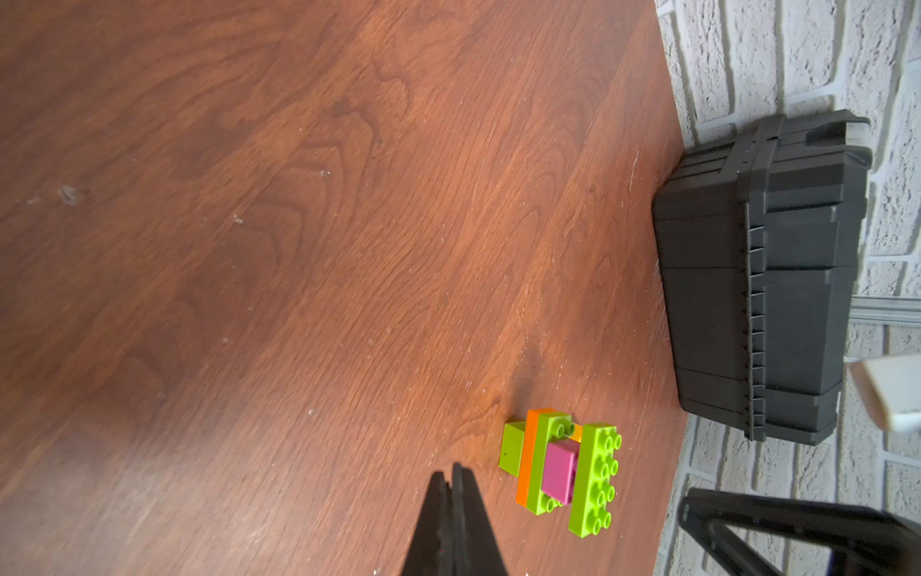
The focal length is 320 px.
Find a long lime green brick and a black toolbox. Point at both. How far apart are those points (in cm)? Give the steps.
Long lime green brick: pixel (596, 469), depth ≈ 20.3 cm
Black toolbox: pixel (759, 207), depth ≈ 34.8 cm
Gap across the image ≈ 30.8 cm
Depth gap = 34.8 - 20.3 = 14.5 cm
Distance = √(gap across the image² + depth gap²) = √(30.8² + 14.5²) = 34.0 cm
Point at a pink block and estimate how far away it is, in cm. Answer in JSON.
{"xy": [558, 486], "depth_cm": 21.4}
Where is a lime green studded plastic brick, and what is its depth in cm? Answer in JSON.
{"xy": [513, 435], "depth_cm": 24.7}
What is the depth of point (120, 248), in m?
0.113
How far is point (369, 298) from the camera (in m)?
0.175
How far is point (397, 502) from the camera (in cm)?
19.3
